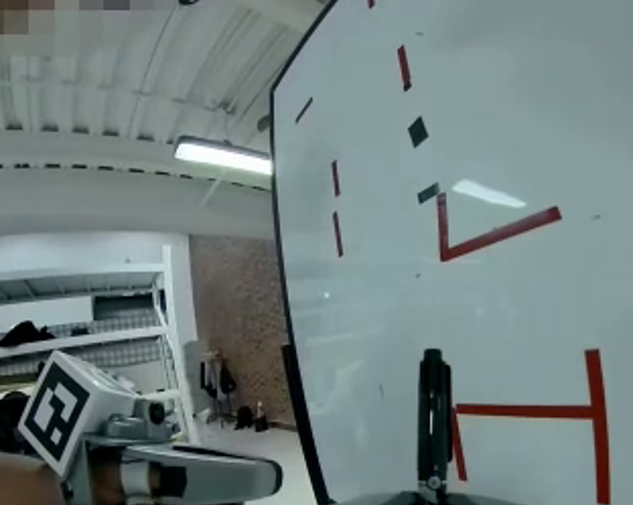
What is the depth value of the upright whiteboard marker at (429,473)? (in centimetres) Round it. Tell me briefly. 9 centimeters from the camera.
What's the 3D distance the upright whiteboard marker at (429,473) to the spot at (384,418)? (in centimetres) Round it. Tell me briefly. About 28 centimeters, straight-line.
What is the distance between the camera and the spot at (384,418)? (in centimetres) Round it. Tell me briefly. Roughly 33 centimeters from the viewpoint.
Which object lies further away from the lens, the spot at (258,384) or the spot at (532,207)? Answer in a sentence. The spot at (258,384) is deeper.
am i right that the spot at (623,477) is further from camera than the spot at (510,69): no
